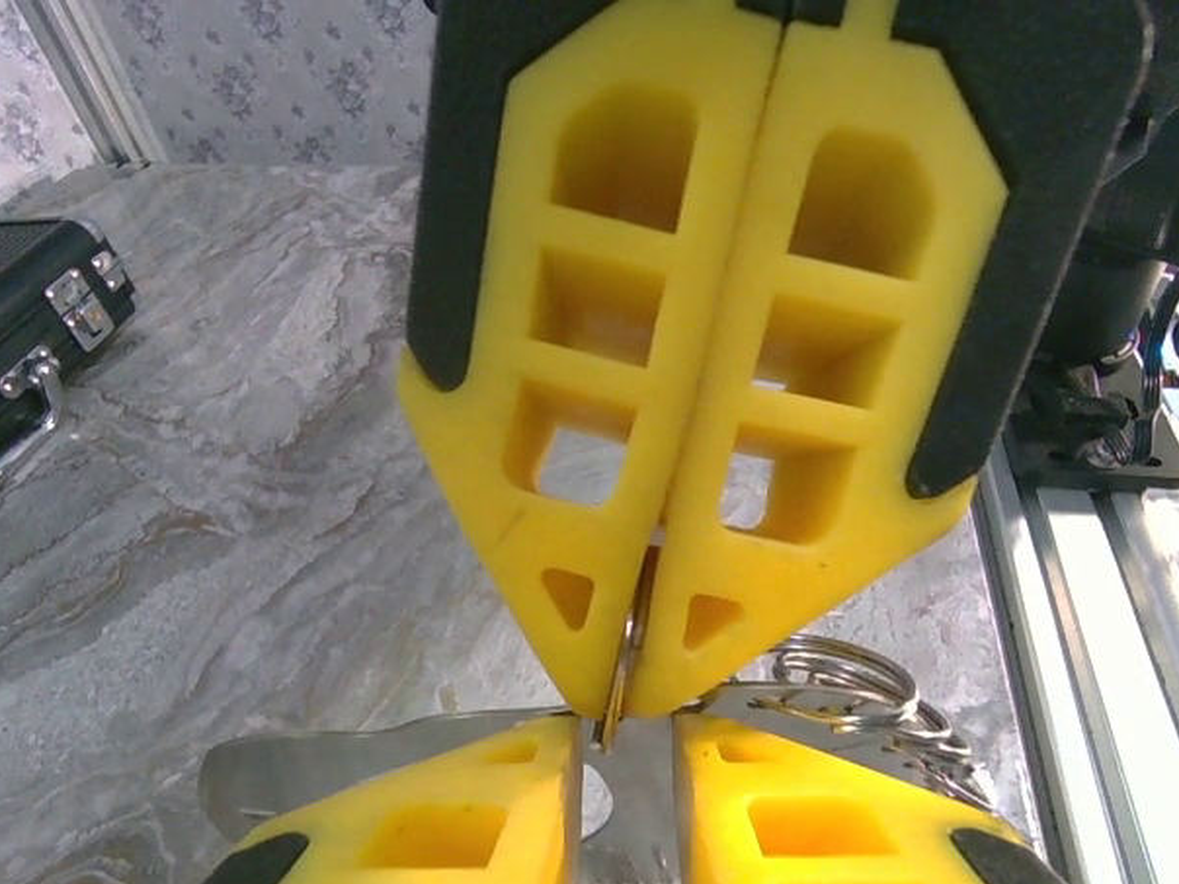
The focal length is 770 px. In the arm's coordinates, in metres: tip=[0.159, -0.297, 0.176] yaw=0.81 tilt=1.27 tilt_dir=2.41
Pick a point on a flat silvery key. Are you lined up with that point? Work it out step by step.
Flat silvery key: at (633, 830)
Spot straight below the gripper: (623, 757)
Offset right in the image ≈ -0.010 m
Offset up in the image ≈ 0.054 m (as if seen from straight overhead; perspective puts the point's pixel below the landing spot)
Image right, in the arm's axes = (cos(yaw), sin(yaw)) = (cos(0.81), sin(0.81)) = (0.689, 0.724)
Image up, in the arm's axes = (-sin(yaw), cos(yaw)) = (-0.724, 0.689)
Move = offset right × image right + offset up × image up = -0.010 × (0.689, 0.724) + 0.054 × (-0.724, 0.689) = (-0.046, 0.030) m
New position = tip + move = (0.159, -0.297) + (-0.046, 0.030) = (0.113, -0.267) m
Distance to move = √((-0.046)² + 0.030²) = 0.055 m
Lined up (within 0.02 m)? 0.055 ≥ 0.02, so no
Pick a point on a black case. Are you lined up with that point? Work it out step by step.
Black case: at (28, 342)
Spot straight below the gripper: (623, 757)
Offset right in the image ≈ -0.319 m
Offset up in the image ≈ 0.286 m
Image right, in the arm's axes = (cos(yaw), sin(yaw)) = (cos(0.81), sin(0.81)) = (0.689, 0.724)
Image up, in the arm's axes = (-sin(yaw), cos(yaw)) = (-0.724, 0.689)
Move = offset right × image right + offset up × image up = -0.319 × (0.689, 0.724) + 0.286 × (-0.724, 0.689) = (-0.427, -0.034) m
New position = tip + move = (0.159, -0.297) + (-0.427, -0.034) = (-0.268, -0.331) m
Distance to move = √((-0.427)² + (-0.034)²) = 0.428 m
Lined up (within 0.02 m)? 0.428 ≥ 0.02, so no
